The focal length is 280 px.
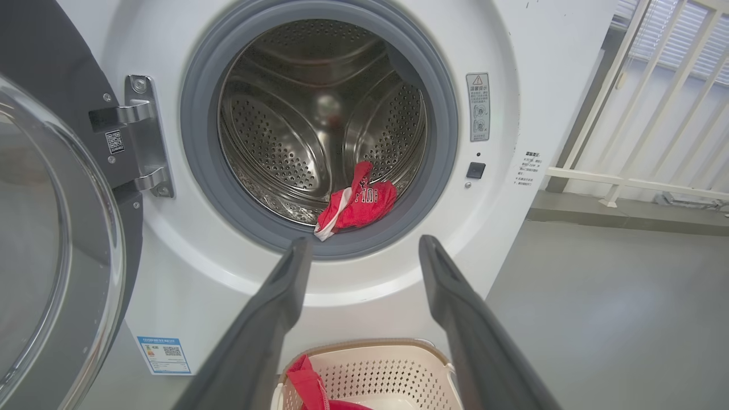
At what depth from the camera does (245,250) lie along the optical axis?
1.325ft

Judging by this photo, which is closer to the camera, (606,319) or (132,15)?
(132,15)

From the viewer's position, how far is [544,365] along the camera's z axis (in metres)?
0.67

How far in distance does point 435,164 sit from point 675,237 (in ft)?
6.24

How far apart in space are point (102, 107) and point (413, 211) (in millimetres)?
363

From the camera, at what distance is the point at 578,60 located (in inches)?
11.99

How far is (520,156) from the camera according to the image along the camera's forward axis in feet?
1.17

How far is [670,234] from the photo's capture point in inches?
56.46

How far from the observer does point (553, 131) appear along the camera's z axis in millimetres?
345

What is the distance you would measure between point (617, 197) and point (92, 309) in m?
1.99

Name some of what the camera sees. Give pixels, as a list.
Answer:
- open door [50, 238]

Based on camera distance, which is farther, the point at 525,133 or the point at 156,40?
the point at 525,133

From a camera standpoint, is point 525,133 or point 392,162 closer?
point 525,133

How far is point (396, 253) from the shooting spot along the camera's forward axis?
1.437ft

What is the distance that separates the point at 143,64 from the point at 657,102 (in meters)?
1.95

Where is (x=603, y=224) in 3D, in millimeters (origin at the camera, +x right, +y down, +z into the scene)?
(1229, 24, 1388)

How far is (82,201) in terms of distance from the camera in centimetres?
18.5

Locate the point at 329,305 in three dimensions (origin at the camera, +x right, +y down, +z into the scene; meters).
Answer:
(-0.059, 0.141, 0.453)
